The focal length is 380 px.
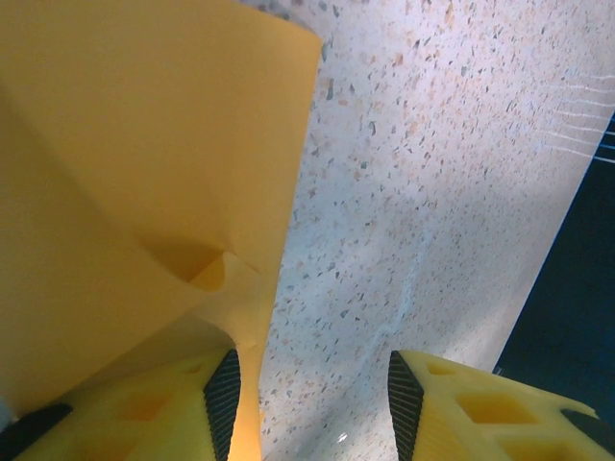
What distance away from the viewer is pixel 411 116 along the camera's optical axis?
117 millimetres

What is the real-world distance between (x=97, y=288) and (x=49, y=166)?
0.021 metres

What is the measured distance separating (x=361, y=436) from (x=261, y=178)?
18.1cm

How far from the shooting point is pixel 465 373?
75mm

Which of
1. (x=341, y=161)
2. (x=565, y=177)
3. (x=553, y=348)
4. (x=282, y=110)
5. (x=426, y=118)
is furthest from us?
(x=553, y=348)

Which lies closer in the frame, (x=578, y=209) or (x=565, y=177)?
(x=565, y=177)

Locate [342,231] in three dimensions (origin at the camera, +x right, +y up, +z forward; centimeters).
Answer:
(1.1, -0.1, 11.3)

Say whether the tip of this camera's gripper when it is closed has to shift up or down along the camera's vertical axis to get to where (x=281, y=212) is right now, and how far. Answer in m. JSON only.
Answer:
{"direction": "up", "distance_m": 0.038}

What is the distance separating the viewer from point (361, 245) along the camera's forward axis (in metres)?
0.124

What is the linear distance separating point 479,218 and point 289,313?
0.489 ft

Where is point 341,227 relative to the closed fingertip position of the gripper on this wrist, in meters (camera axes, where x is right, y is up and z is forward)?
(0.009, 0.035, 0.018)

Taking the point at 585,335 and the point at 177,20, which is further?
the point at 585,335

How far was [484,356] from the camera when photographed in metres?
0.441

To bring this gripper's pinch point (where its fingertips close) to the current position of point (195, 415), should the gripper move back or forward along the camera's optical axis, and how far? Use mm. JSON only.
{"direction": "back", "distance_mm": 26}

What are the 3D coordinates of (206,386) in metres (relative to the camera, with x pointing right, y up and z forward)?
(-0.020, -0.030, 0.072)

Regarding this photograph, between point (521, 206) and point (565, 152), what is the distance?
9.8 cm

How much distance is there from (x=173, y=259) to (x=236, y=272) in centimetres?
1.7

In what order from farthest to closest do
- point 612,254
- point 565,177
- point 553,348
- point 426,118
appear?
point 553,348
point 612,254
point 565,177
point 426,118

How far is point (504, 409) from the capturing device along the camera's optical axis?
0.068 m

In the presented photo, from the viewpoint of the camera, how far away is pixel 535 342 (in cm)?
59.1

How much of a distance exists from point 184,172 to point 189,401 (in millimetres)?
40

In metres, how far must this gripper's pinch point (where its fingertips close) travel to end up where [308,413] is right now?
0.063

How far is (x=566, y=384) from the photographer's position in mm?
571

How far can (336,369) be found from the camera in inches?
5.78

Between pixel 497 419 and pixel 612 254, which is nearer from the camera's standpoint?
pixel 497 419

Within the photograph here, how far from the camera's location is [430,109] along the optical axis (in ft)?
0.406

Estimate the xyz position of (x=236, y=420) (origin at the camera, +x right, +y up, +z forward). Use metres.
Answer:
(-0.020, -0.054, 0.106)
